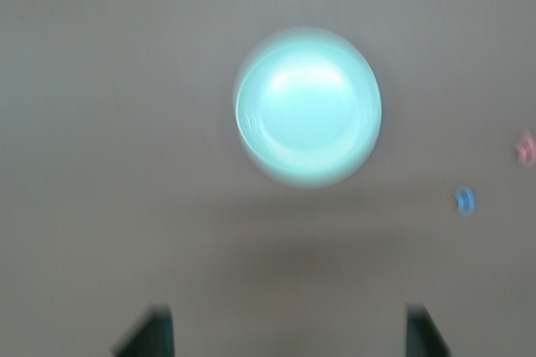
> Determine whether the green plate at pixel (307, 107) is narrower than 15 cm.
No.
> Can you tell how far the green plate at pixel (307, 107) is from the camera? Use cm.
55.0
